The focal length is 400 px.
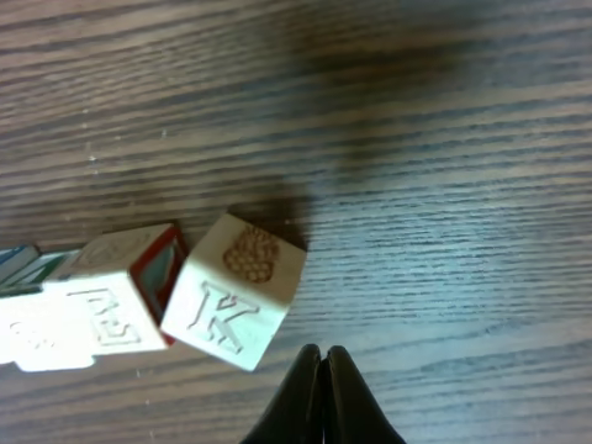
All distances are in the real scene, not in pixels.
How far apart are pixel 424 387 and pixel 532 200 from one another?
0.083m

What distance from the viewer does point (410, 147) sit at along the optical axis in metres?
0.110

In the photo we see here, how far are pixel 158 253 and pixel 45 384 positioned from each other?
0.124 metres

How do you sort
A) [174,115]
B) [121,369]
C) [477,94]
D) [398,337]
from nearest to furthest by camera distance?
[477,94]
[174,115]
[398,337]
[121,369]

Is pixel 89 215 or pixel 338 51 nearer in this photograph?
pixel 338 51

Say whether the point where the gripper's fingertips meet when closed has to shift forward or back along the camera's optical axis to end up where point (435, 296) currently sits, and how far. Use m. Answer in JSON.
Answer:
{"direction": "forward", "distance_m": 0.036}

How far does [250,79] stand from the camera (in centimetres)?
11.0

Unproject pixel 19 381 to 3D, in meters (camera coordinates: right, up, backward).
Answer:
(-0.133, -0.077, -0.201)

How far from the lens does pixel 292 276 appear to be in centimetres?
11.9

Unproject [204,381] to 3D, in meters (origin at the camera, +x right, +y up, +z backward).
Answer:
(-0.039, -0.068, -0.174)

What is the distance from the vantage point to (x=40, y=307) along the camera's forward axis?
0.125 meters

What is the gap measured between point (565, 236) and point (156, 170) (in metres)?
0.126

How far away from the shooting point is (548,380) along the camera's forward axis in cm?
13.7

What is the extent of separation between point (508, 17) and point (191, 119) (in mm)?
88

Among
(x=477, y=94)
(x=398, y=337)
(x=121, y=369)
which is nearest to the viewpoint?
(x=477, y=94)

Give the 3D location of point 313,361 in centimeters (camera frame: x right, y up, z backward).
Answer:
(0.4, -2.9, -8.2)

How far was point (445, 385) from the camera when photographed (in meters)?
0.148

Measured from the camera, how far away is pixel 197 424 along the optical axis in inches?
7.44

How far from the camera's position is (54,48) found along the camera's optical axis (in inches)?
4.64

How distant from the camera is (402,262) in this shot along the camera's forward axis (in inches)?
5.00

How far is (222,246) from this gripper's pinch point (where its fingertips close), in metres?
0.044

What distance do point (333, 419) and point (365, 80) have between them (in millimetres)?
81

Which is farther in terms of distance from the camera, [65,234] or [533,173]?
[65,234]

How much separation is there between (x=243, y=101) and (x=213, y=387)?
0.123 meters

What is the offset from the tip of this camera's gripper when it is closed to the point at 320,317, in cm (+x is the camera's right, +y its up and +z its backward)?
(0.3, 0.0, -5.0)

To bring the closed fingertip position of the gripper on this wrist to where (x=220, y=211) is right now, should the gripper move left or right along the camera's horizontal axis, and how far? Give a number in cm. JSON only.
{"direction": "left", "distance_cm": 3.0}
